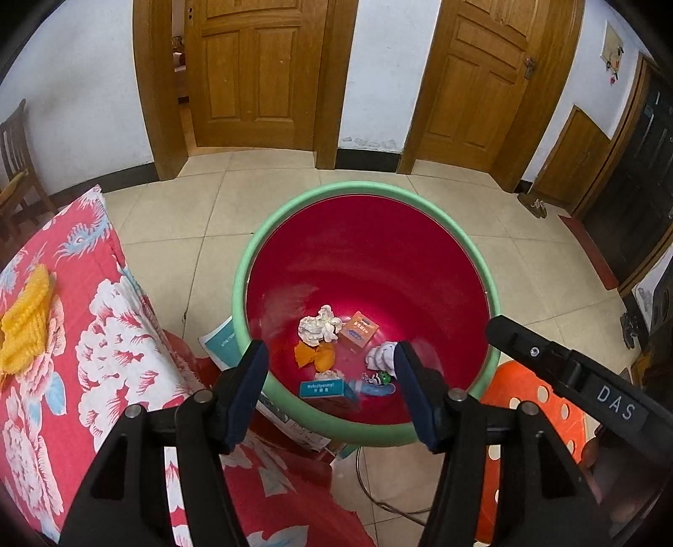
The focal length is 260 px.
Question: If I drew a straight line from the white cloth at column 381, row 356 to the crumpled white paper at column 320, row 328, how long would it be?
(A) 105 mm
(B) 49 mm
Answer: (A) 105 mm

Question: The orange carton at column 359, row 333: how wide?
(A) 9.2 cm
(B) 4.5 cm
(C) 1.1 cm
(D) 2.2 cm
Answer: (B) 4.5 cm

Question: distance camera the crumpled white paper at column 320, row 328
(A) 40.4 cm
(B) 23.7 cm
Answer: (A) 40.4 cm

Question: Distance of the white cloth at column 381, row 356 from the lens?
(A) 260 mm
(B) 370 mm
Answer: (B) 370 mm

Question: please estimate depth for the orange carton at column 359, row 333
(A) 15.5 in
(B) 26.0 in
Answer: (A) 15.5 in

